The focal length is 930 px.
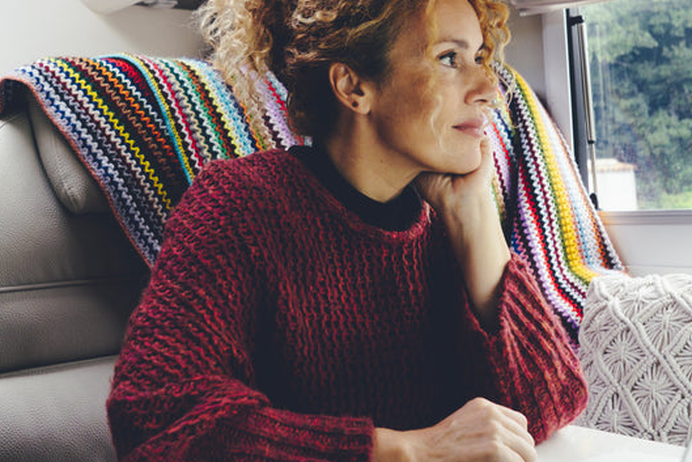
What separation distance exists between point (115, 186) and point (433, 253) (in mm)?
636

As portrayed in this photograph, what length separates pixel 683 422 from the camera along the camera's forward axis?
1.63m

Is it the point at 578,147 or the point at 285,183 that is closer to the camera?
the point at 285,183

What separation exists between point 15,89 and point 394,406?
944 millimetres

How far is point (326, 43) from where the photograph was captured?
4.06 ft

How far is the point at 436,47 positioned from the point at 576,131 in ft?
3.28

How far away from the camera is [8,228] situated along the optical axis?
1.54 meters

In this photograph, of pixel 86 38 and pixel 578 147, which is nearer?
pixel 578 147

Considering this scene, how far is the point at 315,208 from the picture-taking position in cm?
115

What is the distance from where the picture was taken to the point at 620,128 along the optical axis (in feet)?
6.83

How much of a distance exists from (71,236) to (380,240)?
694 millimetres

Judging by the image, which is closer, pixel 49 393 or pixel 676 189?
pixel 49 393

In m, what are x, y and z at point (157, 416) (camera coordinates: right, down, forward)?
(-0.19, 0.18, 0.94)

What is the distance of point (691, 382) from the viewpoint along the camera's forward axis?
5.33 feet

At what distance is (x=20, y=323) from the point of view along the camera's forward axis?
1.55 metres

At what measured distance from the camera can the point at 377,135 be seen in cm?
122

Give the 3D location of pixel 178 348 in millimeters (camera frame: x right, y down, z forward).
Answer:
(-177, 122, 985)

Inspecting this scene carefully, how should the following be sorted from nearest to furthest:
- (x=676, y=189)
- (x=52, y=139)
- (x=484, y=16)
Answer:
(x=484, y=16) → (x=52, y=139) → (x=676, y=189)

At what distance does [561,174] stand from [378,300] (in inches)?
37.9

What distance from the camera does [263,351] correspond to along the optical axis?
1.13 metres

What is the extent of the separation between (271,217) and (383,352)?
0.70ft

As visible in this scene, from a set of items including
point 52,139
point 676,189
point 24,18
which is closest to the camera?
point 52,139

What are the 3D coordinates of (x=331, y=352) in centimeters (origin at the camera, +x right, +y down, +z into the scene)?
(-2, 14, 112)
